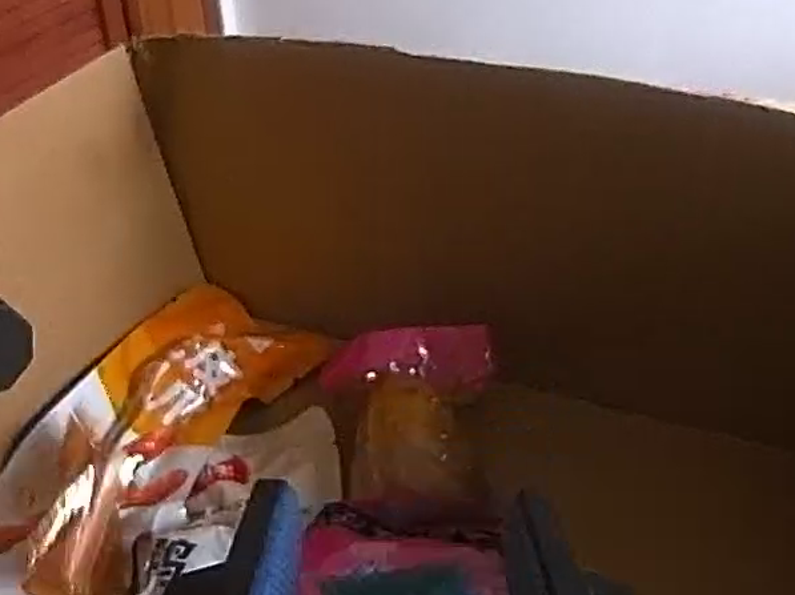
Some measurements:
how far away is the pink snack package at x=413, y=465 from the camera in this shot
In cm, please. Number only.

24.0

